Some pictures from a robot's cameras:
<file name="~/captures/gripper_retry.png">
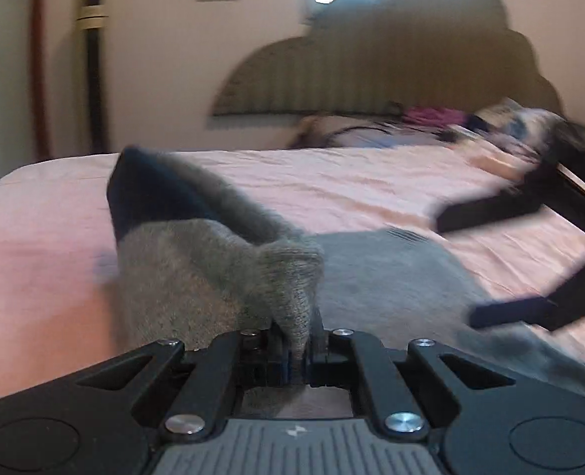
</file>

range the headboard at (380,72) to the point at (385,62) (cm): 5
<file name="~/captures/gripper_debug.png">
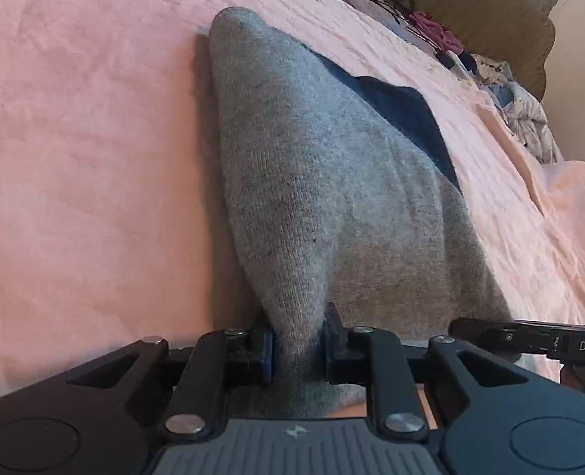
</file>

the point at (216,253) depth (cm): 16
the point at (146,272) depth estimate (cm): 13
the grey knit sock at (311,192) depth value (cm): 15
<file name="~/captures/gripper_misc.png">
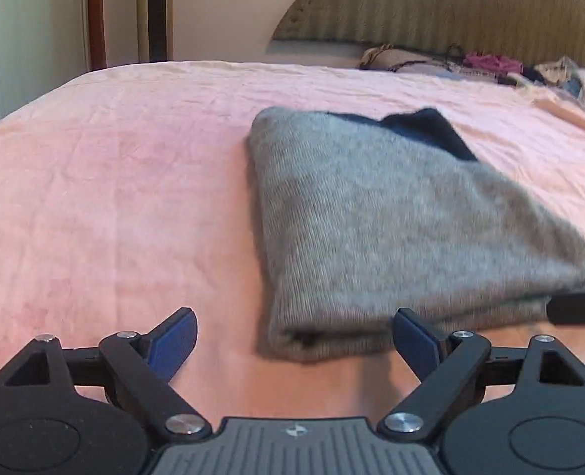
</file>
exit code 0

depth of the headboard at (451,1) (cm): 121
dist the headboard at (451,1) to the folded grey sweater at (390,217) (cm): 149
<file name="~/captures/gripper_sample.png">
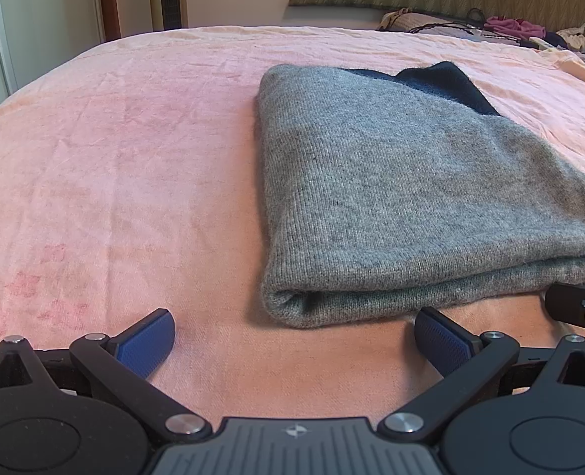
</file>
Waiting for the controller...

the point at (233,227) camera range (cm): 19
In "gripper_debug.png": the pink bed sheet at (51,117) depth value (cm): 14
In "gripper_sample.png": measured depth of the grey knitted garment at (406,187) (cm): 18
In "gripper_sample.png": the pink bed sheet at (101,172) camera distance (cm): 23
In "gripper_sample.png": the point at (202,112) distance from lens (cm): 31
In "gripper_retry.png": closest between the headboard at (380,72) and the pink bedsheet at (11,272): pink bedsheet
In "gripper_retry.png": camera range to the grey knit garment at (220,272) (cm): 14
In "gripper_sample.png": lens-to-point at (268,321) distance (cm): 15
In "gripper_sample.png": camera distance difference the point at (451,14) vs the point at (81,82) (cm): 81
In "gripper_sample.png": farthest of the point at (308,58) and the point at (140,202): point at (308,58)
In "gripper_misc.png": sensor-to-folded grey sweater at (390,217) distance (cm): 20
